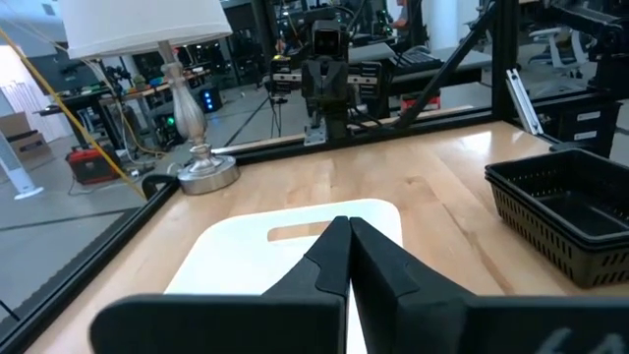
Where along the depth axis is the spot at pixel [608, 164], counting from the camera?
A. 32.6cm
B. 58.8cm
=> A.
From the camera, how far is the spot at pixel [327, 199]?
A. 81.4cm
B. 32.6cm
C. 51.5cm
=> C.
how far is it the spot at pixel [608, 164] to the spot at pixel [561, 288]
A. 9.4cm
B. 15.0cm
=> B.
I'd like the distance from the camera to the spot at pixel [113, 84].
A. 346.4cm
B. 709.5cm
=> A.
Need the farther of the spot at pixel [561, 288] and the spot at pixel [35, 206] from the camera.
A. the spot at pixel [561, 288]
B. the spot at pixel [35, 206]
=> B.
